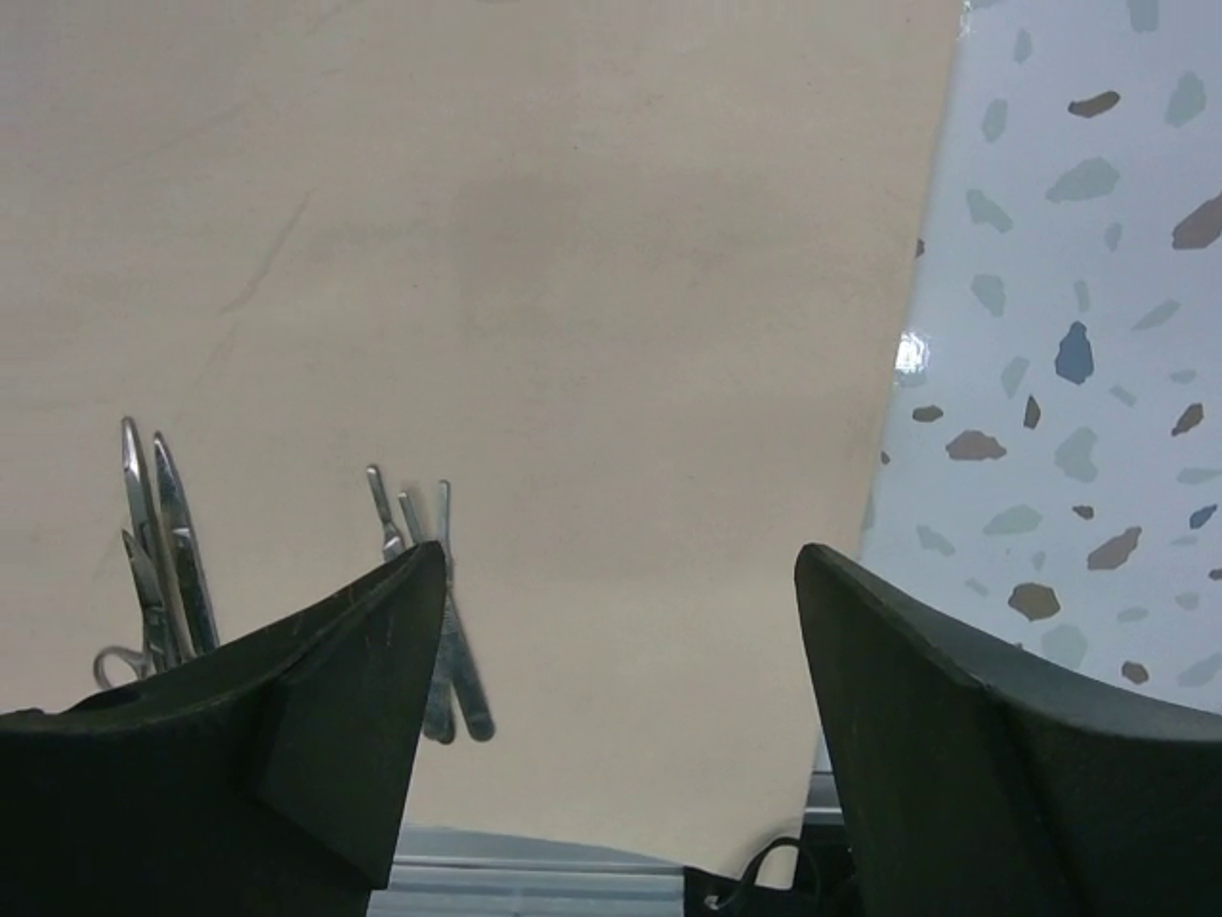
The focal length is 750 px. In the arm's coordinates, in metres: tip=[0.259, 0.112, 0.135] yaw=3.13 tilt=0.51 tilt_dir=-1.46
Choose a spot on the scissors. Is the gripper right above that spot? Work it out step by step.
Scissors: pixel (163, 549)
Where the gripper would land: (646, 394)
Error right in the picture ≈ -0.194 m
Error up in the picture ≈ -0.068 m
Picture right, in the arm's axes = (cos(yaw), sin(yaw)) = (cos(3.13), sin(3.13)) = (-1.000, 0.012)
Picture up, in the arm's axes = (-sin(yaw), cos(yaw)) = (-0.012, -1.000)
Move = error right × picture right + error up × picture up = -0.194 × (-1.000, 0.012) + (-0.068) × (-0.012, -1.000) = (0.195, 0.066) m
Goal = tip + move = (0.259, 0.112) + (0.195, 0.066) = (0.454, 0.178) m
Distance to move = √(0.195² + 0.066²) = 0.206 m
Lined up (within 0.02 m)? 0.206 ≥ 0.02, so no
